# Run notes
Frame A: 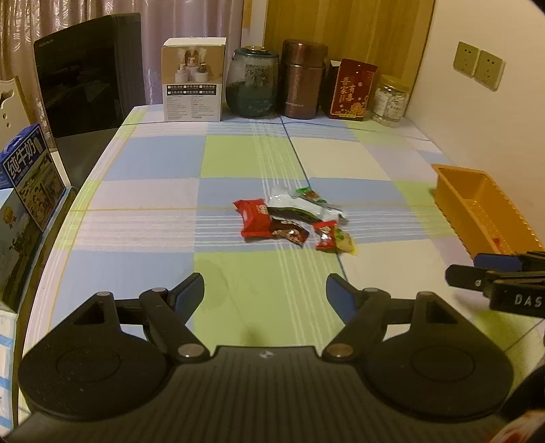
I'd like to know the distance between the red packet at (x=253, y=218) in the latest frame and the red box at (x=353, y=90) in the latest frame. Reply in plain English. The real-world distance between the red packet at (x=253, y=218) in the latest frame and the red box at (x=353, y=90) in the latest frame is approximately 47.5 cm.
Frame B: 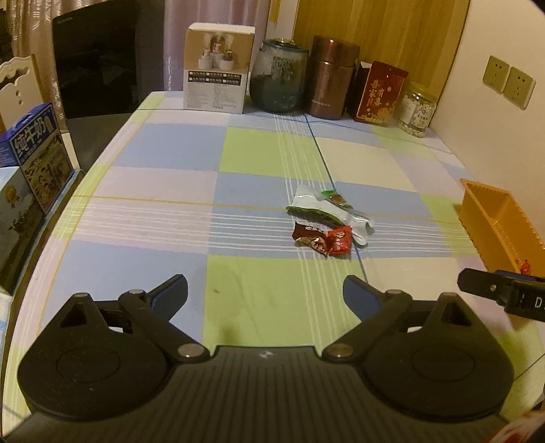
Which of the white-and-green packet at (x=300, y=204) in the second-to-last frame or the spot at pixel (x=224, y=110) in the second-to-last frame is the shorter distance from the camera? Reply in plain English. In the comparison between the white-and-green packet at (x=300, y=204) in the second-to-last frame and the spot at pixel (x=224, y=110) in the second-to-last frame, the closer to the camera is the white-and-green packet at (x=300, y=204) in the second-to-last frame.
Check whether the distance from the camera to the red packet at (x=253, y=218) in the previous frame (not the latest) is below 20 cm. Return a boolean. False
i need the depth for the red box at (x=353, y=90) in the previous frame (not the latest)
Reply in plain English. From the look of it, the red box at (x=353, y=90) in the previous frame (not the latest) is 57.1 cm from the camera.
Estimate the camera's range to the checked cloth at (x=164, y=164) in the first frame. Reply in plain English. Relative to the camera, the checked cloth at (x=164, y=164) in the first frame sits at a depth of 41.6 cm.
